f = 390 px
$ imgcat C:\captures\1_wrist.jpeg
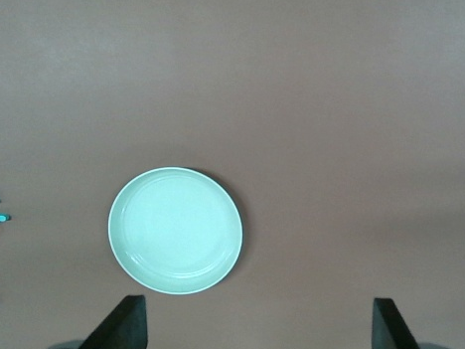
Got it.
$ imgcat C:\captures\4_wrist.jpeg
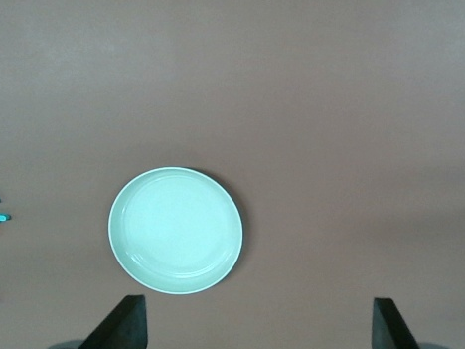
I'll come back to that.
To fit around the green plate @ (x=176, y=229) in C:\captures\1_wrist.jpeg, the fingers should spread 8 inches.
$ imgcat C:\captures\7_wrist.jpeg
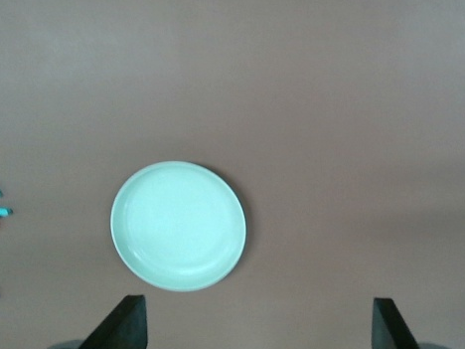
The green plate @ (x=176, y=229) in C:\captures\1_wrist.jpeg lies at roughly 23 inches from the camera.
